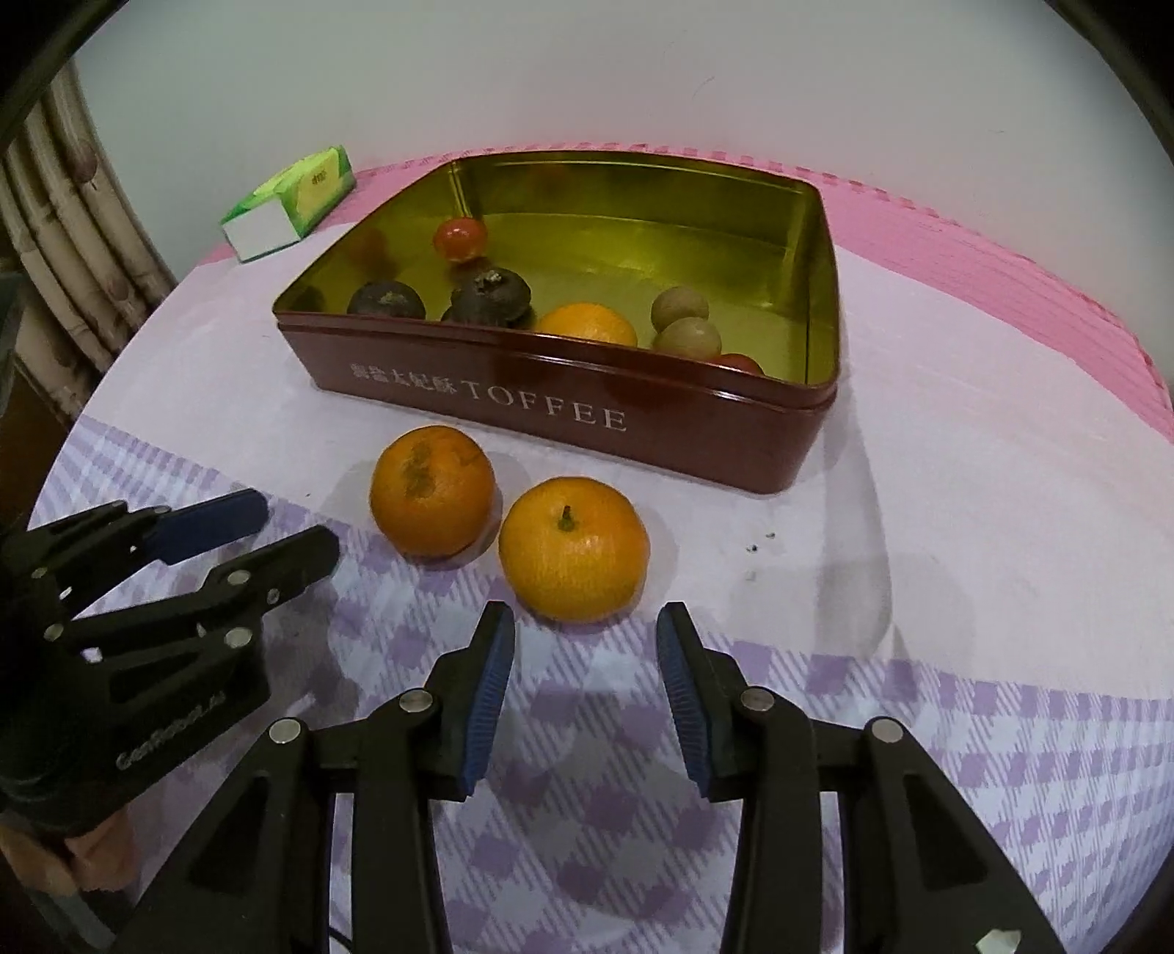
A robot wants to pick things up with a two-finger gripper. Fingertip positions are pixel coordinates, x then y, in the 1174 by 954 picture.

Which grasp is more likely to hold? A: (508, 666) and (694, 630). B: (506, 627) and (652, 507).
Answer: B

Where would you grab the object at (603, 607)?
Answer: [[478, 595], [677, 535]]

